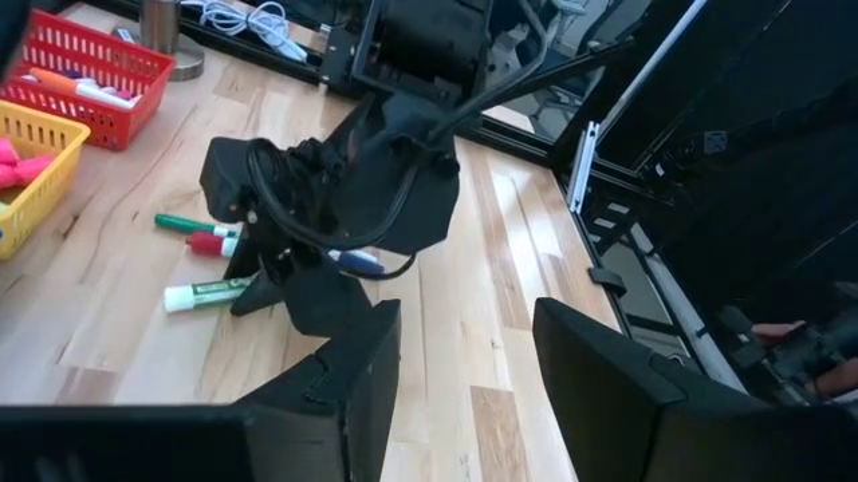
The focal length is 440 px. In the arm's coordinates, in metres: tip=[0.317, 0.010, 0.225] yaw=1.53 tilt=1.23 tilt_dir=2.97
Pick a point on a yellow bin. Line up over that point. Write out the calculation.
Yellow bin: pixel (40, 133)
Where the gripper would land: below the image
Offset right in the image ~ -0.273 m
Offset up in the image ~ 0.238 m
Image right, in the arm's axes = (cos(yaw), sin(yaw)) = (cos(1.53), sin(1.53)) = (0.041, 0.999)
Image up, in the arm's axes = (-sin(yaw), cos(yaw)) = (-0.999, 0.041)
Move = offset right * image right + offset up * image up = -0.273 * (0.041, 0.999) + 0.238 * (-0.999, 0.041) = (-0.249, -0.263) m
New position = tip + move = (0.317, 0.010) + (-0.249, -0.263) = (0.068, -0.253) m
Distance to move = sqrt((-0.249)**2 + (-0.263)**2) = 0.362 m
Lined up already (within 0.02 m)? 0.362 >= 0.02, so no
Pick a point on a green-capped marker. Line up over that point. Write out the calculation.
Green-capped marker: pixel (168, 221)
Where the gripper would land: below the image
Offset right in the image ~ -0.172 m
Offset up in the image ~ 0.217 m
Image right, in the arm's axes = (cos(yaw), sin(yaw)) = (cos(1.53), sin(1.53)) = (0.041, 0.999)
Image up, in the arm's axes = (-sin(yaw), cos(yaw)) = (-0.999, 0.041)
Move = offset right * image right + offset up * image up = -0.172 * (0.041, 0.999) + 0.217 * (-0.999, 0.041) = (-0.224, -0.163) m
New position = tip + move = (0.317, 0.010) + (-0.224, -0.163) = (0.093, -0.153) m
Distance to move = sqrt((-0.224)**2 + (-0.163)**2) = 0.277 m
Lined up already (within 0.02 m)? 0.277 >= 0.02, so no
